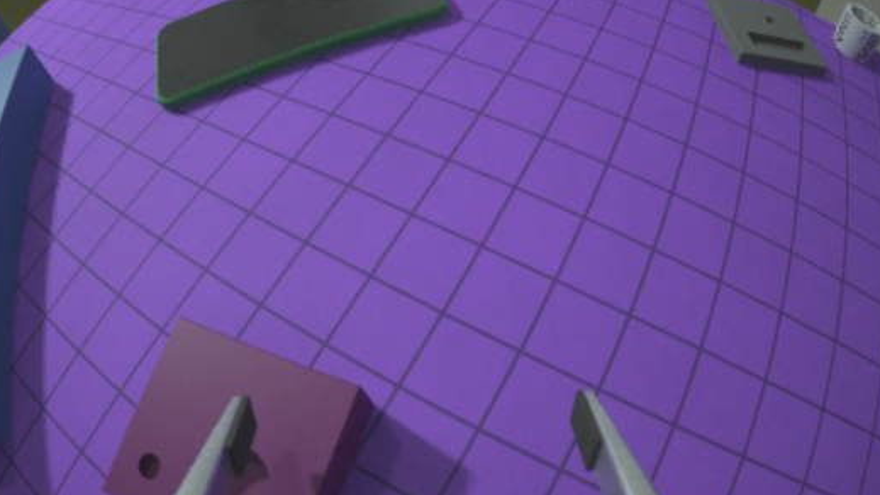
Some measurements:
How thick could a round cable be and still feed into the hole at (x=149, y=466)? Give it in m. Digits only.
0.008
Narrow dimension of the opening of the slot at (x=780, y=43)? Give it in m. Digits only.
0.012
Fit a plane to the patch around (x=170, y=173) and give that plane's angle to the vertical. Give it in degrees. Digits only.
90
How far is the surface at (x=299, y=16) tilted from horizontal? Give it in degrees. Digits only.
0
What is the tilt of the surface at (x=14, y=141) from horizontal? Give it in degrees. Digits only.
90
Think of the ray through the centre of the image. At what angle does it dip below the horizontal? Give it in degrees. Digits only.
61
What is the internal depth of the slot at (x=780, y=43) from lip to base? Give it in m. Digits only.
0.005
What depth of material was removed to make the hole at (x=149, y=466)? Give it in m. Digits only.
0.004
